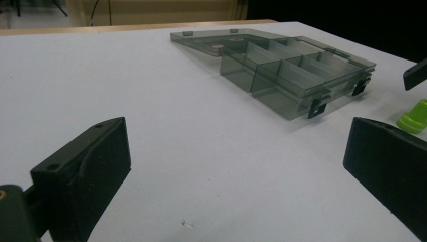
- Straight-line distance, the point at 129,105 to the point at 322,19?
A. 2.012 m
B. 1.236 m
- B
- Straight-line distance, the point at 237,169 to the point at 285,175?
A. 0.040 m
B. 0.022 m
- A
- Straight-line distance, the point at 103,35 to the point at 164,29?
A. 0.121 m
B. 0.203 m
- A
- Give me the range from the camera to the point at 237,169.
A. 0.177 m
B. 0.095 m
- A
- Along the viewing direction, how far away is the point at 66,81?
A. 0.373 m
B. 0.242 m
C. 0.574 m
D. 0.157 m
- B
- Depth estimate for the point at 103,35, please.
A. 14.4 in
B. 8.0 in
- A
